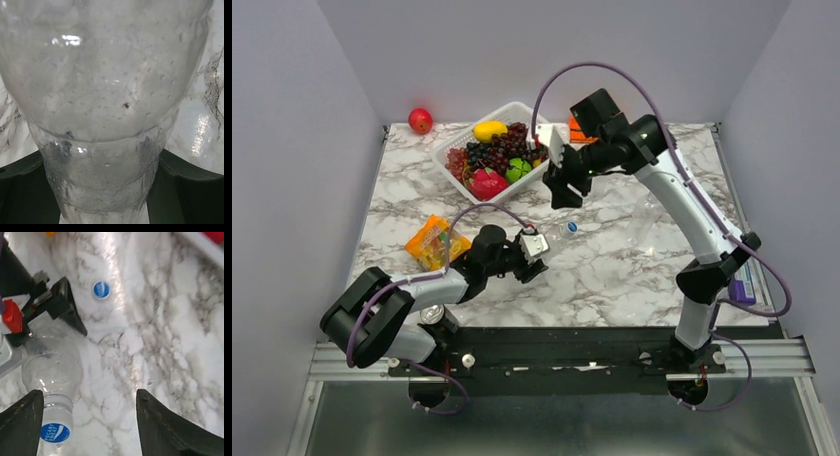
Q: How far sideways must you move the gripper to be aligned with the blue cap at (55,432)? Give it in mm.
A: Left 30 mm
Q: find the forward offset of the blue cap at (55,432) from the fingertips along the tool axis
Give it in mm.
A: ~13 mm
